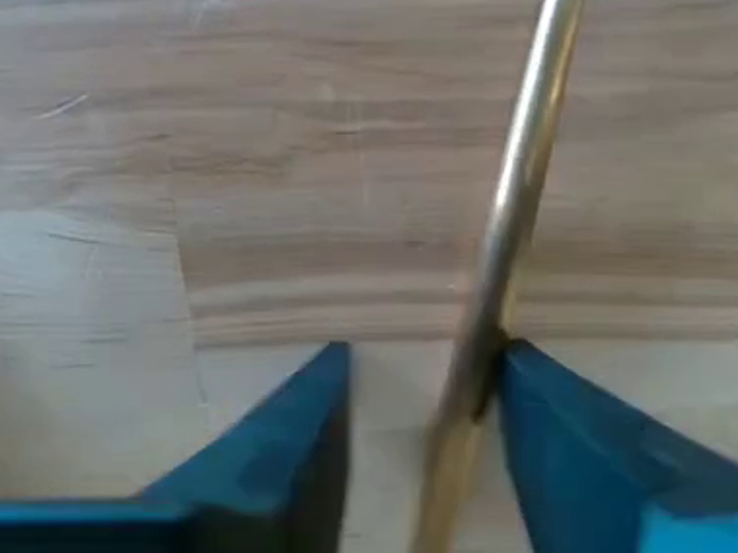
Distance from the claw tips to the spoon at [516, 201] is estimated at 3 cm.
